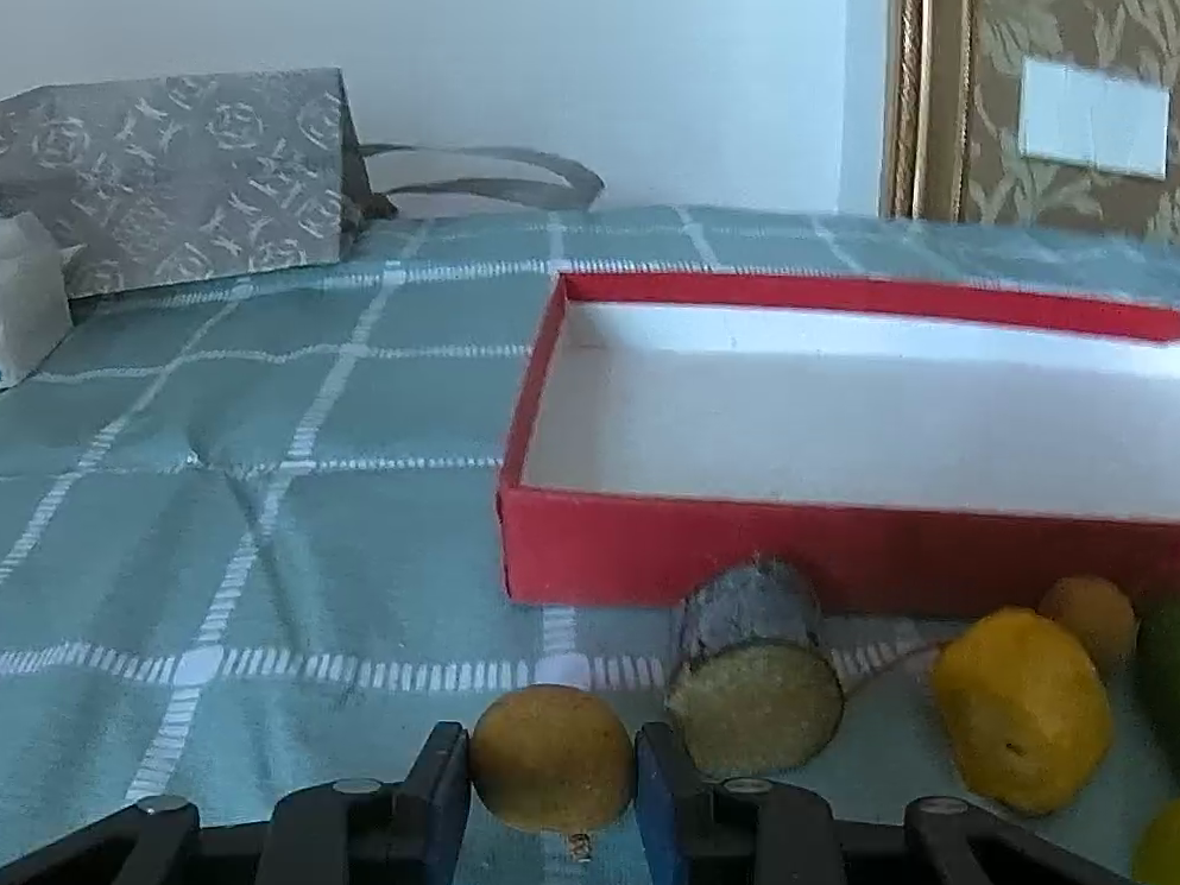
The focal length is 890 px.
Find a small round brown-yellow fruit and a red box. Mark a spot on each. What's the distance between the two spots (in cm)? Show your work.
Small round brown-yellow fruit: at (549, 757), depth ≈ 14.1 cm
Red box: at (932, 446), depth ≈ 29.6 cm
Difference in the image plane ≈ 15.1 cm
Depth difference = 29.6 - 14.1 = 15.5 cm
Total distance = √(difference in the image plane² + depth difference²) = √(15.1² + 15.5²) = 21.6 cm
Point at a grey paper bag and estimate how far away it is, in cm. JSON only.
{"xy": [187, 177], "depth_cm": 46.2}
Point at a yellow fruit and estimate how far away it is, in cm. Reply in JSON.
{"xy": [1018, 693], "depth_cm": 16.2}
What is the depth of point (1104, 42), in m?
0.60
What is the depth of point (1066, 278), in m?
0.51
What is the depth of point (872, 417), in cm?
31.4
